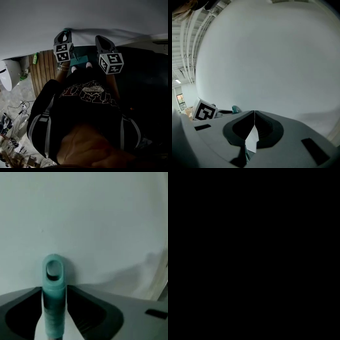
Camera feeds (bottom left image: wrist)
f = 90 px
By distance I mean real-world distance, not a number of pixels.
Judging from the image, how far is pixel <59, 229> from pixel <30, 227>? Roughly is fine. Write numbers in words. one inch
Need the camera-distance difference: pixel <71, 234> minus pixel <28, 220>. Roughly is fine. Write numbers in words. one inch
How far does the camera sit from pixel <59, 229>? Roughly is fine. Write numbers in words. three inches
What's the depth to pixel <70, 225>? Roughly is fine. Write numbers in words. three inches
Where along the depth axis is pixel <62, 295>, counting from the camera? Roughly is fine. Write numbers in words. four inches
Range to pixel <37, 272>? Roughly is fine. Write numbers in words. three inches
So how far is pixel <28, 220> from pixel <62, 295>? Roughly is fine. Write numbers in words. three inches
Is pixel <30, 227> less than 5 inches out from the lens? yes
